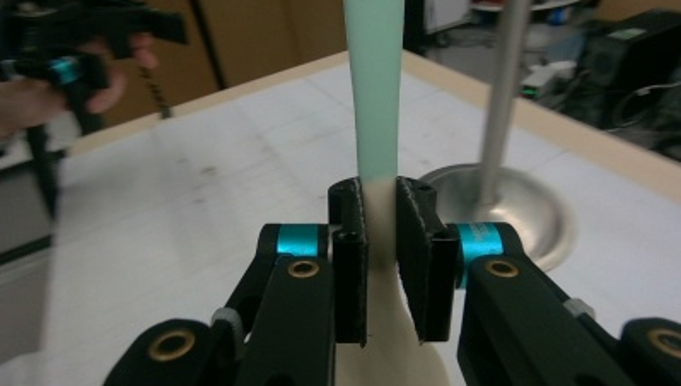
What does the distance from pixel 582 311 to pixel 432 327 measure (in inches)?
1.07

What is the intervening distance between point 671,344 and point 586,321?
1.0cm

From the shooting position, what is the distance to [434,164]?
0.40 m

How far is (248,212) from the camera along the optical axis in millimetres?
377

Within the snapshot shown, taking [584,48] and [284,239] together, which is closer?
[284,239]

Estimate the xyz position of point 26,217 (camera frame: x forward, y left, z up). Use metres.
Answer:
(1.415, 1.208, -0.095)

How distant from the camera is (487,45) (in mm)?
2404

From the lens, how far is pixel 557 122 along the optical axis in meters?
0.44

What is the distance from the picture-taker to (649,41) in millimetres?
1314

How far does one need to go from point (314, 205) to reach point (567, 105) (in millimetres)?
1637

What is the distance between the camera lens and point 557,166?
0.38 meters

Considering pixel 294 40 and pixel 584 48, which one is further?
pixel 294 40

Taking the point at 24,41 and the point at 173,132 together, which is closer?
the point at 24,41

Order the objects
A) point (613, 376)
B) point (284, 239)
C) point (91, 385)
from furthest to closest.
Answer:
point (91, 385) > point (284, 239) > point (613, 376)

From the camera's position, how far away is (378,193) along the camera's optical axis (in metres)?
0.10

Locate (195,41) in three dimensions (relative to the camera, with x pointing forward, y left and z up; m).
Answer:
(1.780, 0.697, 0.726)

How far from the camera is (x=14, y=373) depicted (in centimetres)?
33.4

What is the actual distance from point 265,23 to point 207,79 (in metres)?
0.41

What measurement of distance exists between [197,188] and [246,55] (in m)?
1.61

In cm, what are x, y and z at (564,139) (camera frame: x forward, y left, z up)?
(41.2, -24.9, 6.0)

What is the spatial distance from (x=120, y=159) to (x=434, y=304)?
0.53 meters

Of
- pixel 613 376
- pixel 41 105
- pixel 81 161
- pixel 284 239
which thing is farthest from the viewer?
pixel 81 161

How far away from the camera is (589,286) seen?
26.8cm
